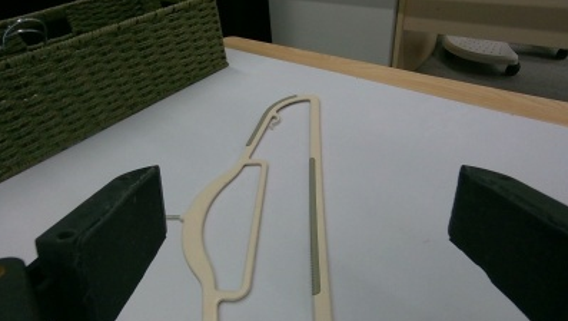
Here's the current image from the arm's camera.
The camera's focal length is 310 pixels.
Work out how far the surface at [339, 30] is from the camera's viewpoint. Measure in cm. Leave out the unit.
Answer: 155.6
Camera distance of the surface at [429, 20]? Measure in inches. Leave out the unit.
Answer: 51.9
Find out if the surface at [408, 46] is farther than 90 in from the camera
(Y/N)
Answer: N
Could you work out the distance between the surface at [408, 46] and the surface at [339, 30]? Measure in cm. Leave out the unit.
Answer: 34.5
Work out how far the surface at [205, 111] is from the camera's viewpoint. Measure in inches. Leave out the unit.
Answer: 17.2
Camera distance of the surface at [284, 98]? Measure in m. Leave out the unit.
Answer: 0.439
